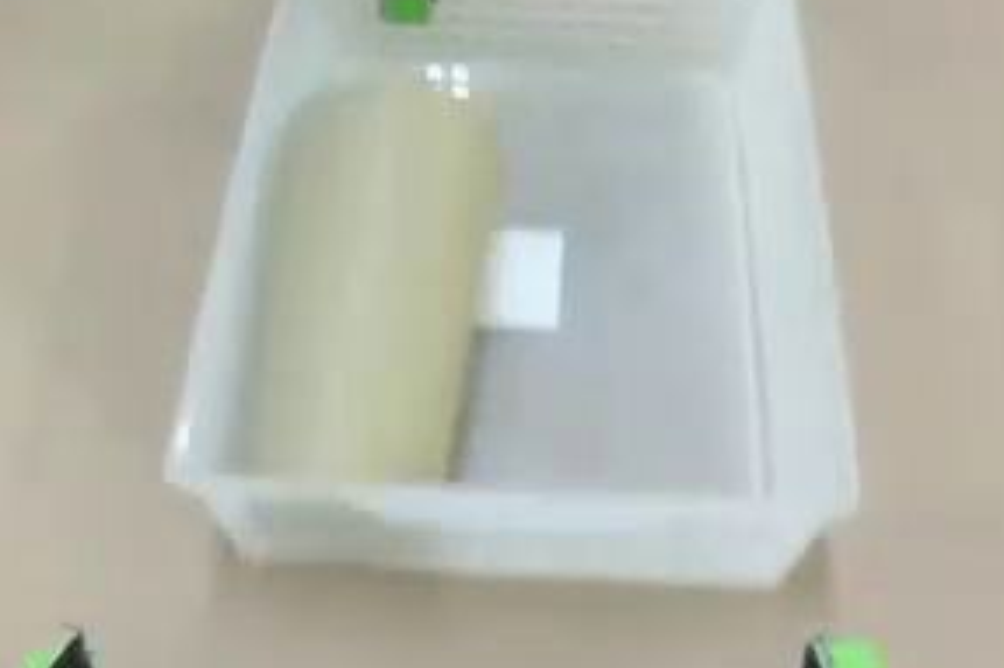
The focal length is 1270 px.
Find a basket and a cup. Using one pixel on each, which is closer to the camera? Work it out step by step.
Basket: pixel (512, 508), depth ≈ 37.5 cm
Cup: pixel (369, 281), depth ≈ 41.7 cm
Depths: 37.5 < 41.7
Answer: basket
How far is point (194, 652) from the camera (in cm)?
42.0
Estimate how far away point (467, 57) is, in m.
0.593
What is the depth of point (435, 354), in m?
0.423
